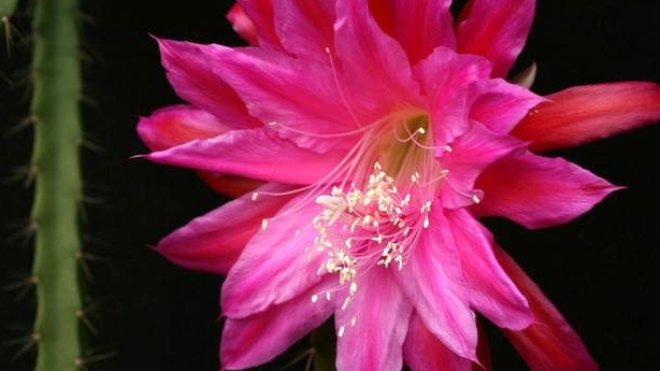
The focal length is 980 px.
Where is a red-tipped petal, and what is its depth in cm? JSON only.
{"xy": [593, 114], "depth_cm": 23.3}
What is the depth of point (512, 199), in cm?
23.1
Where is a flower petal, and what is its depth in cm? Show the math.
Pixel: (252, 157)
Opposite edges: (146, 155), (338, 163)
Span in pixels = √((338 - 146)² + (163 - 155)²) = 192 px
True span ≈ 5.0 cm
Distance = focal length · true span / span in pixels = 980 · 5.0 / 192 = 25.5 cm
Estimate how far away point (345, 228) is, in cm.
25.2
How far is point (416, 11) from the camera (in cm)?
23.6
